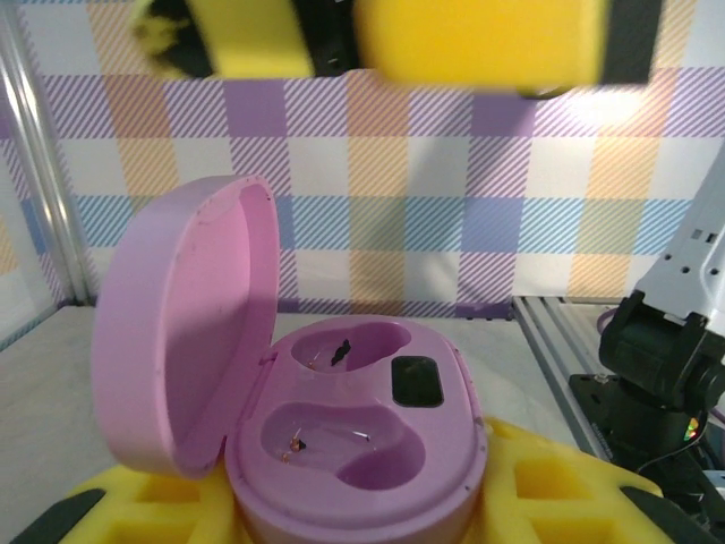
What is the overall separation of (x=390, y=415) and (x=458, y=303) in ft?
2.26

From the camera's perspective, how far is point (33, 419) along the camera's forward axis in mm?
472

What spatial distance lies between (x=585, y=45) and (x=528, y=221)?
65.1 centimetres

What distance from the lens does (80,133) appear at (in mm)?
669

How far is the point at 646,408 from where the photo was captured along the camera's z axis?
15.32 inches

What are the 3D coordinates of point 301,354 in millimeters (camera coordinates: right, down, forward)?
(-11, 16, 89)

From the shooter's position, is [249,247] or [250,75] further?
[250,75]

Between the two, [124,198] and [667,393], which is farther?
[124,198]

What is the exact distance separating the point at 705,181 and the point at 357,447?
0.41m

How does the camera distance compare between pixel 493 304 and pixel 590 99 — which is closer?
pixel 590 99

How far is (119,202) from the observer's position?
71.1 cm

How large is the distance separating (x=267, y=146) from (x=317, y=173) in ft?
0.27

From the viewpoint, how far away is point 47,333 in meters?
0.63

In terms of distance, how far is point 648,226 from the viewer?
0.67 metres

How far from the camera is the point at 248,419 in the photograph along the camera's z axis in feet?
0.22

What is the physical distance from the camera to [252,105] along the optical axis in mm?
638

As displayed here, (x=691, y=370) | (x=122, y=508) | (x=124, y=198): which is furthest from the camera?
(x=124, y=198)

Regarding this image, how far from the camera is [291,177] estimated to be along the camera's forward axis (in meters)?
0.68

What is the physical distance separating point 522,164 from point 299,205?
338 mm

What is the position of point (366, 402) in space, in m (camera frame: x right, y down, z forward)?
(0.002, 0.020, 0.070)

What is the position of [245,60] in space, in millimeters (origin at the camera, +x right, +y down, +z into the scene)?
(-35, -66, 138)

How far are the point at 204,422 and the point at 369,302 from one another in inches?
26.84

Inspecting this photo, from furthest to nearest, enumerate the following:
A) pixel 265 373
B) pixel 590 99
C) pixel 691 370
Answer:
pixel 590 99 → pixel 691 370 → pixel 265 373
